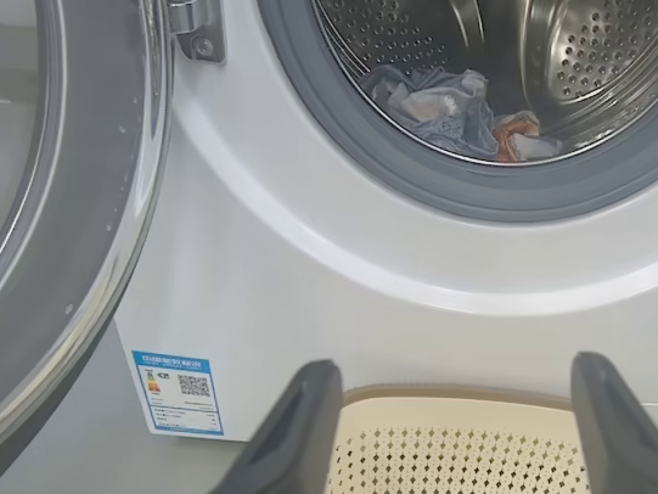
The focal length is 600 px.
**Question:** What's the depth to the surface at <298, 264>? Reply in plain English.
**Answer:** Relative to the camera, the surface at <298, 264> sits at a depth of 18.2 inches.

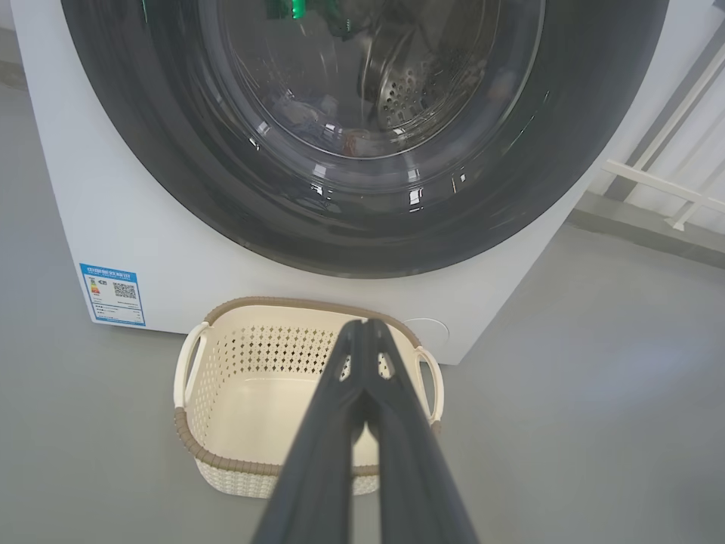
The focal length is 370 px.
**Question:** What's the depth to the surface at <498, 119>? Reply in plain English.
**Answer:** Relative to the camera, the surface at <498, 119> sits at a depth of 13.8 inches.

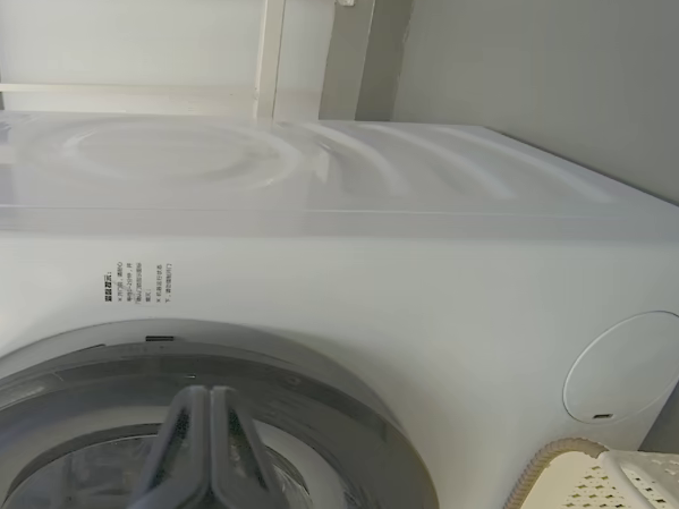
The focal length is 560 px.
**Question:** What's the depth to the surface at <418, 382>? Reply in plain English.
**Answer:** Relative to the camera, the surface at <418, 382> sits at a depth of 17.3 inches.

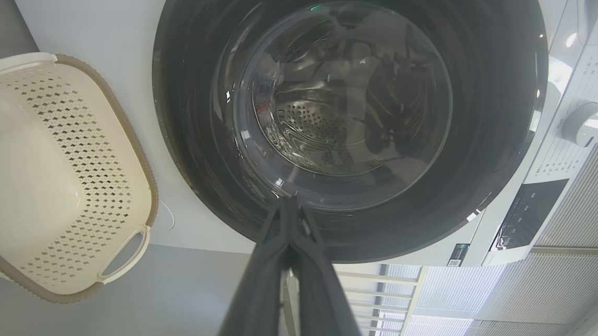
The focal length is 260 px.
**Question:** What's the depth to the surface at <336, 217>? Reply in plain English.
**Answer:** Relative to the camera, the surface at <336, 217> sits at a depth of 15.7 inches.

